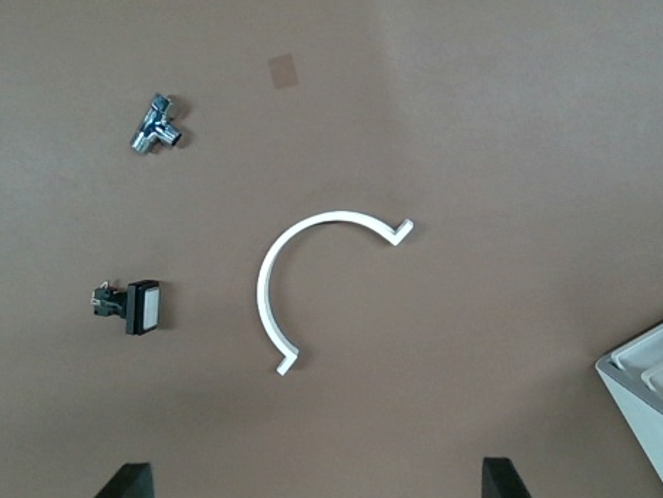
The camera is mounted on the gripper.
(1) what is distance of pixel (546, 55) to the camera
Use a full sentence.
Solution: From the lens, pixel (546, 55) is about 20.9 in away.
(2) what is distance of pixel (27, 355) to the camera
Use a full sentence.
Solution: From the lens, pixel (27, 355) is about 23.0 in away.
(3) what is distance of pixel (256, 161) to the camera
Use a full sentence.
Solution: From the lens, pixel (256, 161) is about 21.7 in away.
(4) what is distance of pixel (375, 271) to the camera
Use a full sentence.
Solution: From the lens, pixel (375, 271) is about 22.0 in away.
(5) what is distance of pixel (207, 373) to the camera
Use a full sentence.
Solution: From the lens, pixel (207, 373) is about 22.7 in away.
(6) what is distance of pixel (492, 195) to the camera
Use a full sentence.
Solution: From the lens, pixel (492, 195) is about 21.5 in away.
